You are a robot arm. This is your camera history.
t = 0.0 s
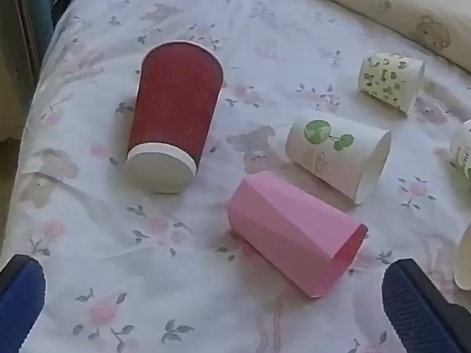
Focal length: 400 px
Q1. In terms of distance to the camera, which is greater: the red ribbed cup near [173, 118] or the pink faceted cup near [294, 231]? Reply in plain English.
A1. Depth comparison of the red ribbed cup near [173, 118] and the pink faceted cup near [294, 231]: the farther is the red ribbed cup.

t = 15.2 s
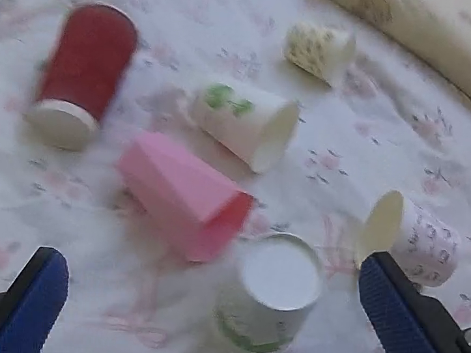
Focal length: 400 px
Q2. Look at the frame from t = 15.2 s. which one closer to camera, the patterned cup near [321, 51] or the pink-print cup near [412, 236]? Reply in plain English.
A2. Comparing the patterned cup near [321, 51] with the pink-print cup near [412, 236], the nearer to the camera is the pink-print cup.

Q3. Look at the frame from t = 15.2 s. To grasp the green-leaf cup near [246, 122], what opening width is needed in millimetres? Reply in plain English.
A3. The real-world width of the green-leaf cup near [246, 122] is close to 58 millimetres.

